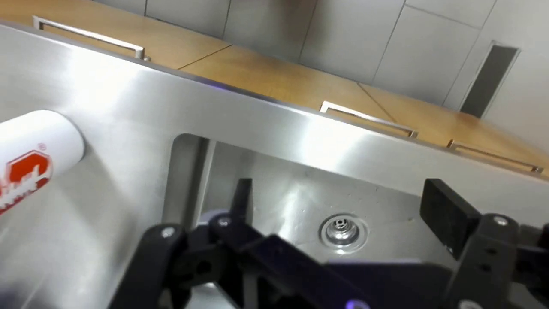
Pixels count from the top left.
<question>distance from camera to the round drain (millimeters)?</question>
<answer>837</answer>
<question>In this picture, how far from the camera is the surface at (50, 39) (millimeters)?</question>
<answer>412</answer>
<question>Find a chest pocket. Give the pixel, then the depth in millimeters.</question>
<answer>not visible</answer>
